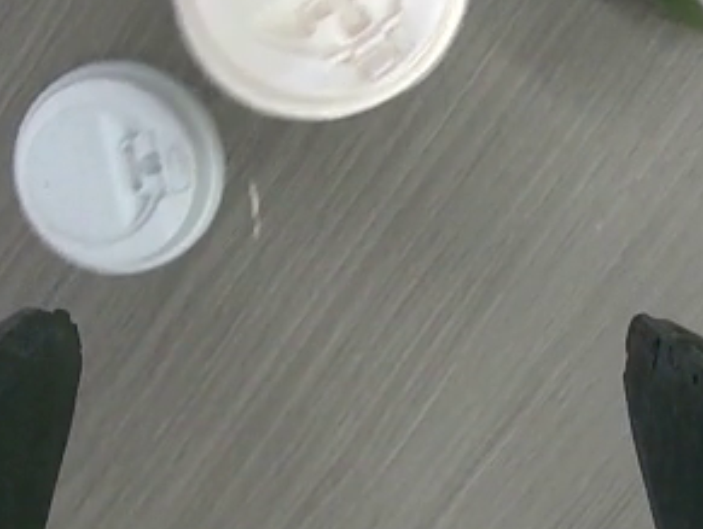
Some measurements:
Which of these is closer to the viewer: the spot at (699, 240) or the spot at (1, 380)? Return JSON. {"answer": "spot at (1, 380)"}
Tell me the distance between the spot at (143, 56) and the loose white lid seen at (119, 165). Report lengths in inches. Return JSON. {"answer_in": 1.9}
Along the viewing direction, how far away is the loose white lid seen at (119, 165), in inches? Return JSON. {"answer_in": 15.6}
